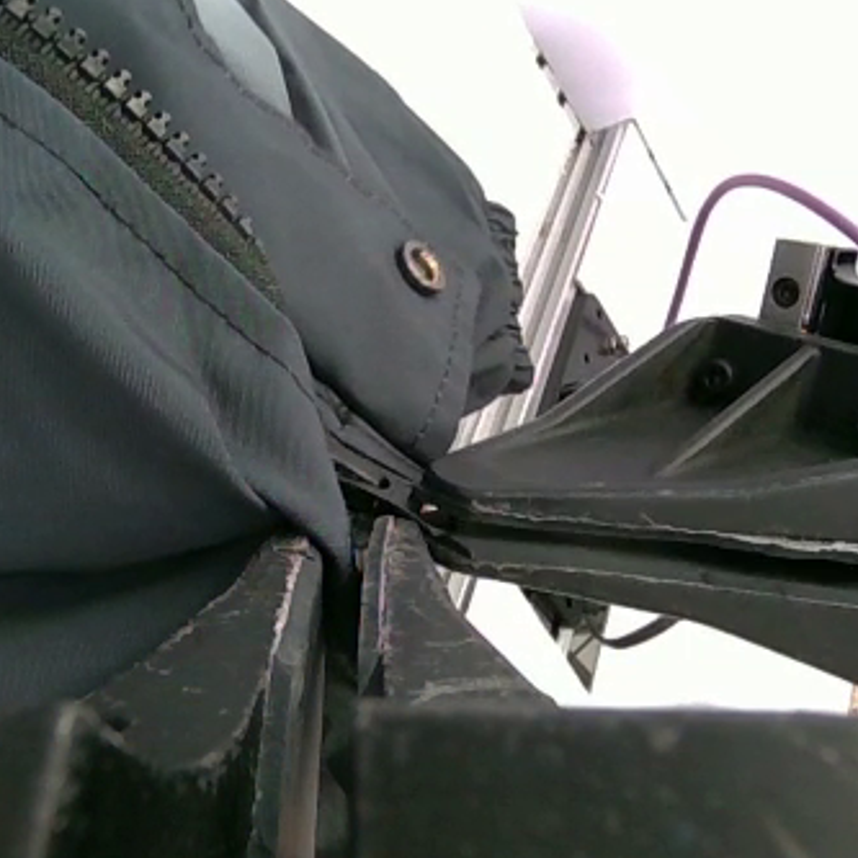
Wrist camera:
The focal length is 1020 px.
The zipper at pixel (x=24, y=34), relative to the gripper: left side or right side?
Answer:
Left
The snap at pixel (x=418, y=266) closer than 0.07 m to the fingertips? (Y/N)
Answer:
Y
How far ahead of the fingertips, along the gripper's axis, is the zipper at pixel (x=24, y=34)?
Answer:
Approx. 1.3 in
